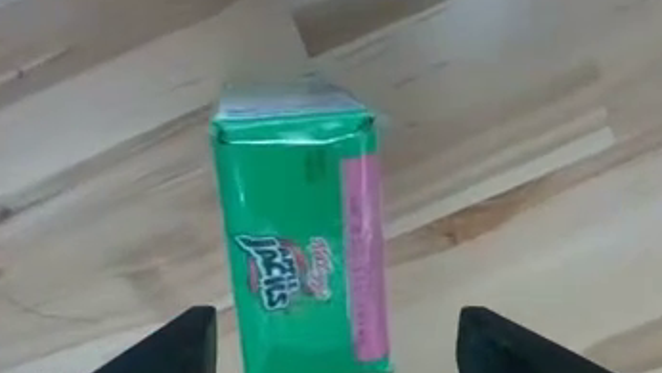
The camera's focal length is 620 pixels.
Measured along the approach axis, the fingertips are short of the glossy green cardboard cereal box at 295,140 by 4 centimetres.
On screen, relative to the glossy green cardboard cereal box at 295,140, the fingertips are lower.
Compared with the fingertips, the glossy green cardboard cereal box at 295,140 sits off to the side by 1 centimetre left.
